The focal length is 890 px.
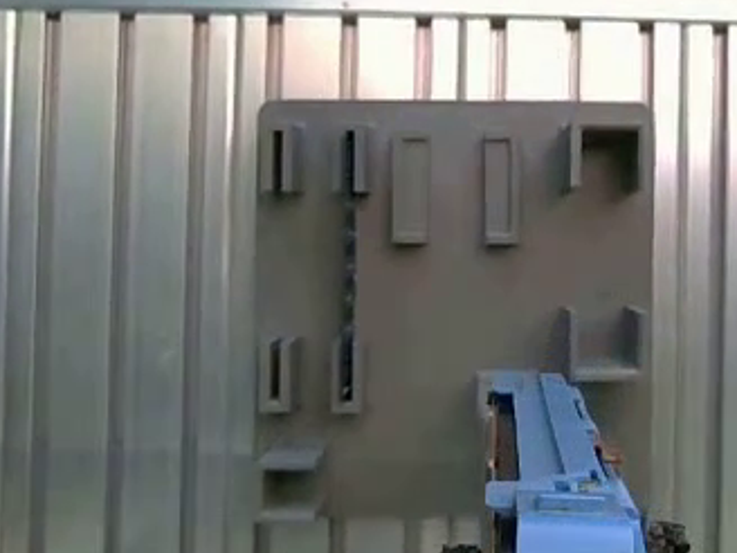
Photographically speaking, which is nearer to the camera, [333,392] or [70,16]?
[333,392]

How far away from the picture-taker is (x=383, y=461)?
0.471 metres

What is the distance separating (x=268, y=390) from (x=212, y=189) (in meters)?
0.110

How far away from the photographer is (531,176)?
452 millimetres

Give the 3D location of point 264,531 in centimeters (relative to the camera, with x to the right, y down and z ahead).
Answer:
(-5.3, 13.3, 49.0)

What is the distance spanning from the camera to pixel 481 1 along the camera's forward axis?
1.511 feet

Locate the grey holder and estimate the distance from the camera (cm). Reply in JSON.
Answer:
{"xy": [461, 293], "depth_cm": 45.9}

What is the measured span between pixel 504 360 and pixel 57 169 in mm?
256

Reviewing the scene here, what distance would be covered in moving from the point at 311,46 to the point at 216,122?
0.210ft

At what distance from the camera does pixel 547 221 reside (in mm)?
452

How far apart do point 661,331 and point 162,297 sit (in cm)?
26.4

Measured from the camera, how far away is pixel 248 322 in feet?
1.591

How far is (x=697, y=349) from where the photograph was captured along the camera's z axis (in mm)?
456

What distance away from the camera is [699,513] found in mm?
460

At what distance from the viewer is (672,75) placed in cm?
45.0

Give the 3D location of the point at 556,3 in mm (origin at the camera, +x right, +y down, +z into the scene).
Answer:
(99, -145, 456)

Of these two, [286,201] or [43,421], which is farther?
[43,421]

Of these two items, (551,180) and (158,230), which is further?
(158,230)
